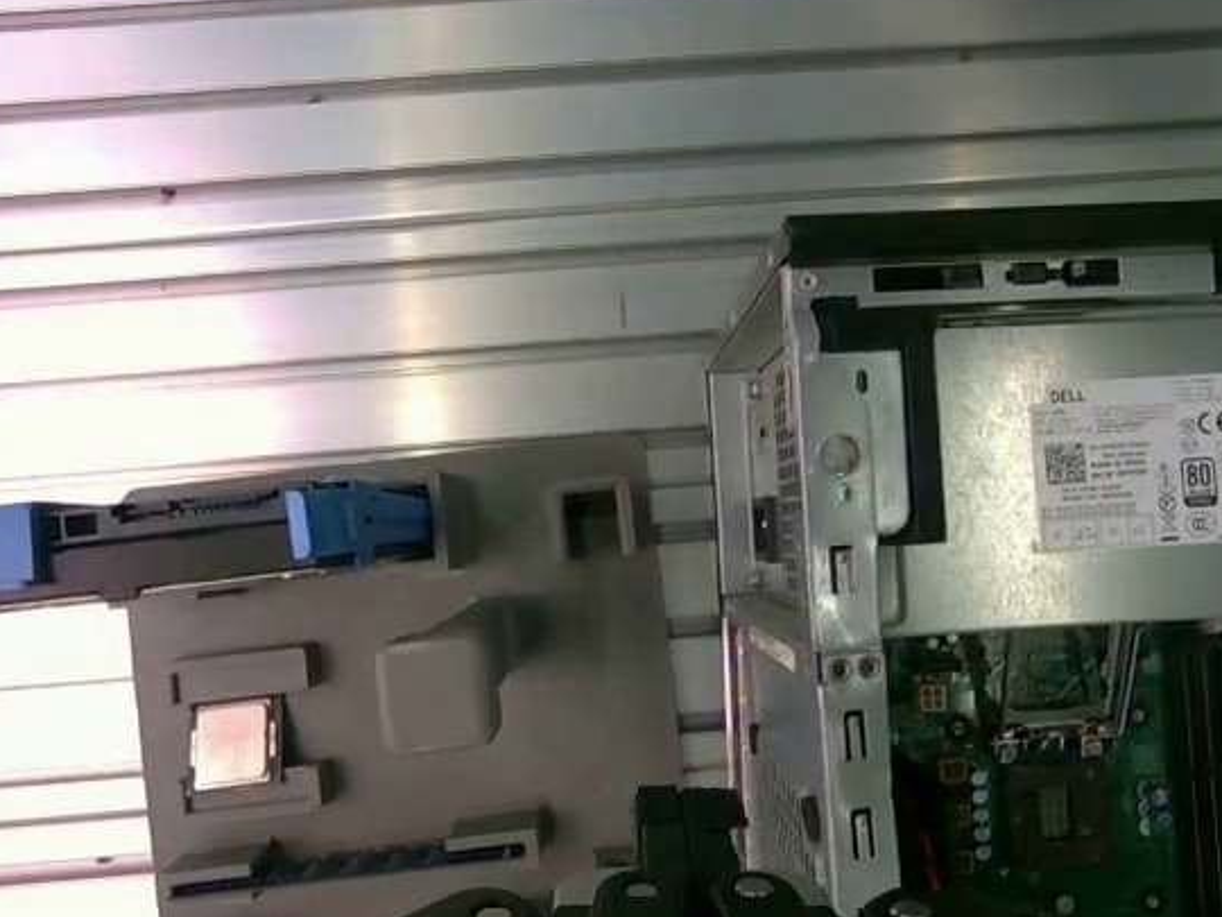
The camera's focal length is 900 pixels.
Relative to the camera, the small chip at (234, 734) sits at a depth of 14.0 inches.
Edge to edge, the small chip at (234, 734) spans 1.3 inches.
